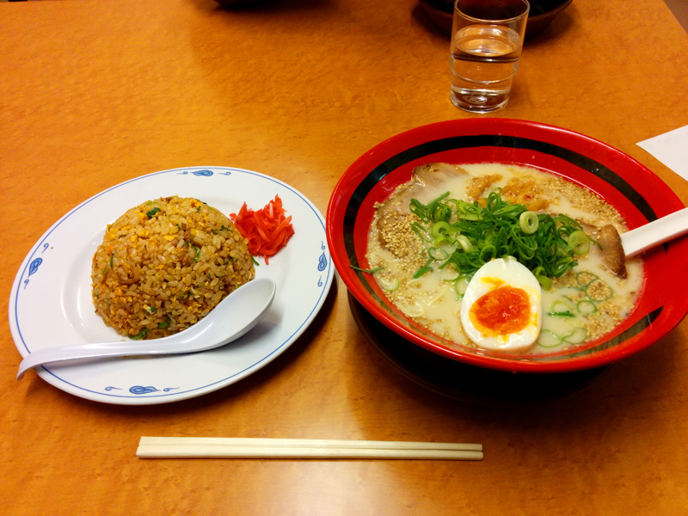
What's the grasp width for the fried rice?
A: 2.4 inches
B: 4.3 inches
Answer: B: 4.3 inches
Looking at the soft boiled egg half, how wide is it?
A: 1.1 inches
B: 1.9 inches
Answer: B: 1.9 inches
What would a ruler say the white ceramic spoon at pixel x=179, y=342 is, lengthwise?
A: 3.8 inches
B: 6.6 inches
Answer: B: 6.6 inches
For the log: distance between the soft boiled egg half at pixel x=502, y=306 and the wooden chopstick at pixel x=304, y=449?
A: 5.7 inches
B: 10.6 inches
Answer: A: 5.7 inches
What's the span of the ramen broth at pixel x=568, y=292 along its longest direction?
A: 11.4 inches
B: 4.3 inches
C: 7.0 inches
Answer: C: 7.0 inches
